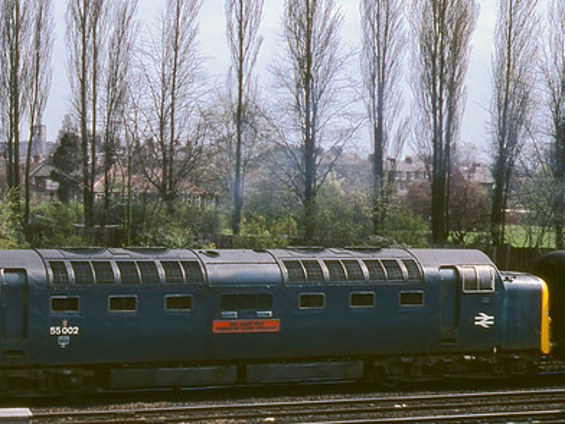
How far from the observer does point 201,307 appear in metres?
22.3

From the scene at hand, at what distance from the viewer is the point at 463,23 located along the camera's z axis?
45.9 meters

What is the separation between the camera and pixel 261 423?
1968 cm

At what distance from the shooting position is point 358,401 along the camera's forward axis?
73.2ft

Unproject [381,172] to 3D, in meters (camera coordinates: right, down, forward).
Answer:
(4.15, -1.67, 44.94)

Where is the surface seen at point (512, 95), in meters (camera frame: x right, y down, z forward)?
(10.51, -5.31, 49.48)

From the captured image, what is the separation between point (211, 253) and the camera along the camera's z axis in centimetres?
2323

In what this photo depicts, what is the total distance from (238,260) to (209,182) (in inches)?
1064

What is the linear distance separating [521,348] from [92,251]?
1085cm

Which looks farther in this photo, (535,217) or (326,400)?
(535,217)

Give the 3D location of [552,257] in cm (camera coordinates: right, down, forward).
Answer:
(710, 122, 2829)

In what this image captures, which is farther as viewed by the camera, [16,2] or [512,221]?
[512,221]

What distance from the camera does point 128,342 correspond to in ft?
71.2

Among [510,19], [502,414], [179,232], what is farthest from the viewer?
[510,19]

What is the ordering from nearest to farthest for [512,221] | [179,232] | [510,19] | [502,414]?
1. [502,414]
2. [179,232]
3. [510,19]
4. [512,221]

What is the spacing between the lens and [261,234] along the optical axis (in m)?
41.8

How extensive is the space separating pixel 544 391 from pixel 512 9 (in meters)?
27.6

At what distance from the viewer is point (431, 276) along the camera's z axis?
2490 centimetres

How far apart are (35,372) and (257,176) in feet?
105

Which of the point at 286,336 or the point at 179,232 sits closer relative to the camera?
the point at 286,336

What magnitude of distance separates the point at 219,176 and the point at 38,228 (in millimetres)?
11927

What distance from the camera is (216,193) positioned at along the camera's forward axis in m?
51.1

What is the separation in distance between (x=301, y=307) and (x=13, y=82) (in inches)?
938
